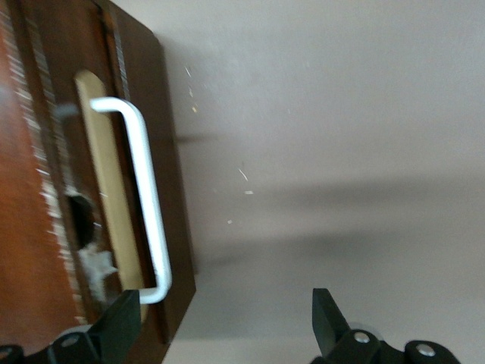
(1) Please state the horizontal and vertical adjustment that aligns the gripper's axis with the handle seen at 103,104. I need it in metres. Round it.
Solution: Left 0.09 metres / up 0.12 metres
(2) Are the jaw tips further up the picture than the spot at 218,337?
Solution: Yes
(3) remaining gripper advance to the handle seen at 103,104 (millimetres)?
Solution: 57 millimetres
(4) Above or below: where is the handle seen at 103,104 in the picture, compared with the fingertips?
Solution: Above
